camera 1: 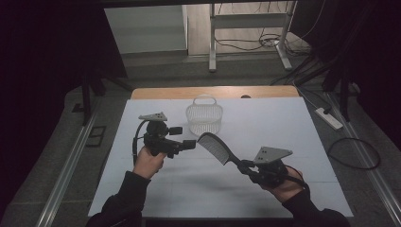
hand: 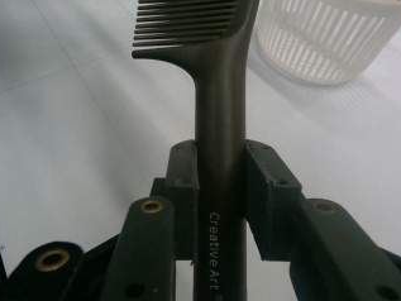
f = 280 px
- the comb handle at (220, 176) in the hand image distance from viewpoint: 0.087m
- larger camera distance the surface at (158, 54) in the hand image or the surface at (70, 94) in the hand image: The surface at (70, 94) in the hand image
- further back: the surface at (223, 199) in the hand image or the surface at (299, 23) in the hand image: The surface at (299, 23) in the hand image
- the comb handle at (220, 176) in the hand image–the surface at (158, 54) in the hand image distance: 0.044m
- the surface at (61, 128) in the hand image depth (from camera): 0.240m
